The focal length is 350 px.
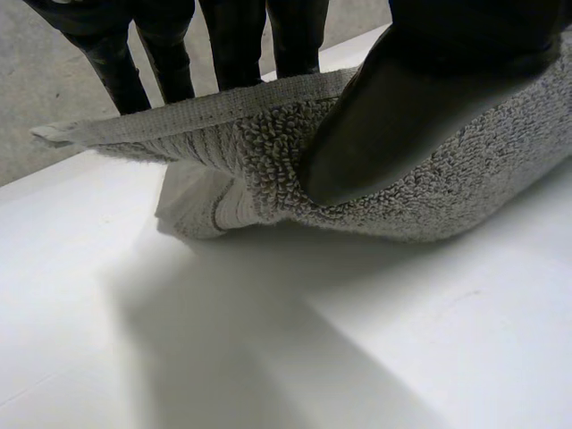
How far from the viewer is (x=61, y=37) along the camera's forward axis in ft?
1.877

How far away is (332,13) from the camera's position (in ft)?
2.752

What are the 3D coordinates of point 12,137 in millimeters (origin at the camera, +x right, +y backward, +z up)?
(-456, -578, 134)

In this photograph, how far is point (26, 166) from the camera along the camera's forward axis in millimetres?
601

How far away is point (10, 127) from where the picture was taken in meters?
0.572

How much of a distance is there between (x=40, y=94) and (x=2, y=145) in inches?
4.12

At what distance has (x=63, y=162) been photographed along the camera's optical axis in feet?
1.966

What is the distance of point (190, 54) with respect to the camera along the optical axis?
69.3 cm

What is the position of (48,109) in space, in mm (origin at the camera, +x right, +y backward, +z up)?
(-406, -593, 184)

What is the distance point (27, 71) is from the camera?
561mm

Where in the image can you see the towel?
[268,160]

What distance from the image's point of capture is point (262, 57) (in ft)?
2.539
